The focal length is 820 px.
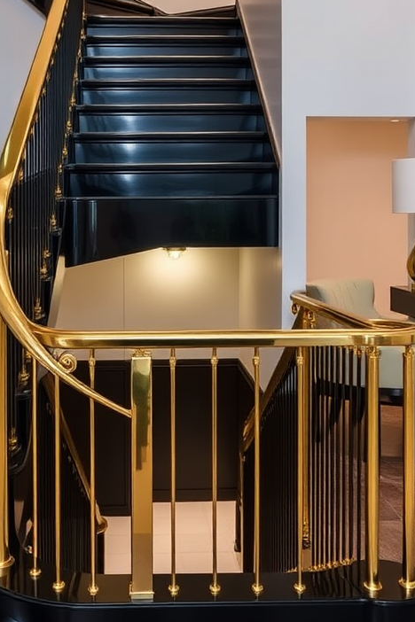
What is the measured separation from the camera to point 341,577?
2718 millimetres

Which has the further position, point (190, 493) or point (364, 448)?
point (190, 493)

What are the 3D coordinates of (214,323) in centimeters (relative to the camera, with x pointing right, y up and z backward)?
(6, -11, -786)

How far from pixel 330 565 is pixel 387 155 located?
570cm

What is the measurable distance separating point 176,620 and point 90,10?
5553mm

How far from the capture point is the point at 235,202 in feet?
17.2

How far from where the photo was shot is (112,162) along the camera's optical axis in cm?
530

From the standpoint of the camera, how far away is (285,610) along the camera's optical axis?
259 cm

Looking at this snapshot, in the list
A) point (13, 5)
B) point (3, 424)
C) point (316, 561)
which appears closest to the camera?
point (3, 424)

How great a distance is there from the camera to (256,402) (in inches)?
119

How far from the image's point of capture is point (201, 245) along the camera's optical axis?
5.07m

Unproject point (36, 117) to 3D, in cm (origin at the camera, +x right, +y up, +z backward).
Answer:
(-72, 82, -336)

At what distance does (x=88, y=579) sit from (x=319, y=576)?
2.44 ft

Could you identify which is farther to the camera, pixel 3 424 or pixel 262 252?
pixel 262 252

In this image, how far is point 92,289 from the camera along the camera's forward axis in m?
7.69

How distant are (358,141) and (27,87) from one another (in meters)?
5.26

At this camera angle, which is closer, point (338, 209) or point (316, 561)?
point (316, 561)

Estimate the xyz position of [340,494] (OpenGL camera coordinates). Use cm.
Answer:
(47, -65, -304)

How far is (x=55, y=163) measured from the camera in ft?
13.6

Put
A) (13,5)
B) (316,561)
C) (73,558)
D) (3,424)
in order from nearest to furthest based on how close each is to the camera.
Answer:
(3,424), (316,561), (73,558), (13,5)

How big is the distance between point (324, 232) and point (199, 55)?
2333mm

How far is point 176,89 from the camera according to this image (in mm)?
5983

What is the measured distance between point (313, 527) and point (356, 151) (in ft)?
17.0
